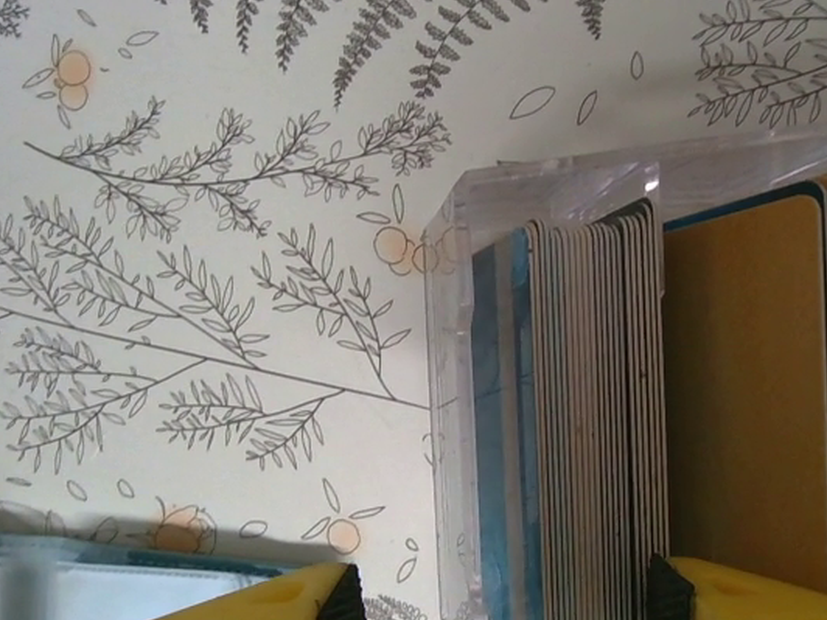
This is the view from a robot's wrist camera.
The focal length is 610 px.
tool-frame move to the credit cards @ (x=596, y=449) (centimeters): right: 1, up: 2, forward: 1
